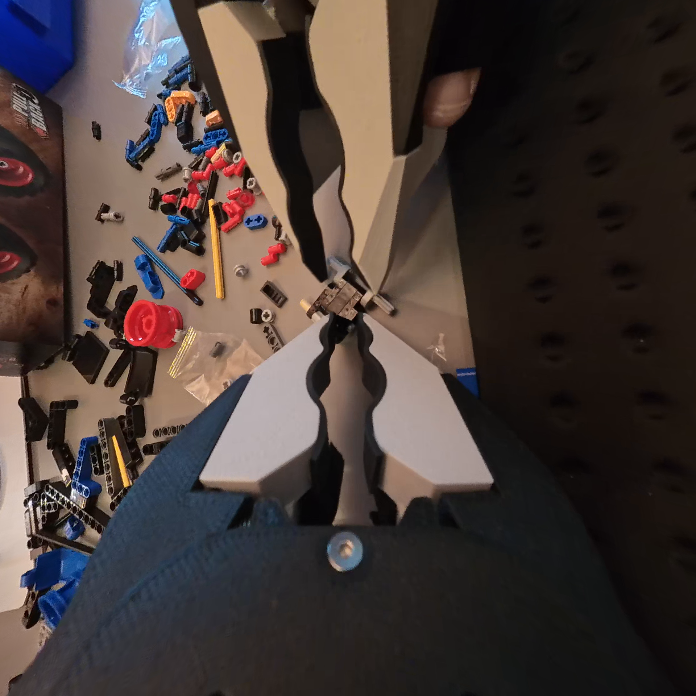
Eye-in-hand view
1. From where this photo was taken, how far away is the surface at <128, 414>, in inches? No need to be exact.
8 inches
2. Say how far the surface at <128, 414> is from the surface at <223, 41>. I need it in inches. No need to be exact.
9 inches
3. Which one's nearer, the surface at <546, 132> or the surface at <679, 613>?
the surface at <679, 613>
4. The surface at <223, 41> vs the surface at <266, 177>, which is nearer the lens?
the surface at <223, 41>
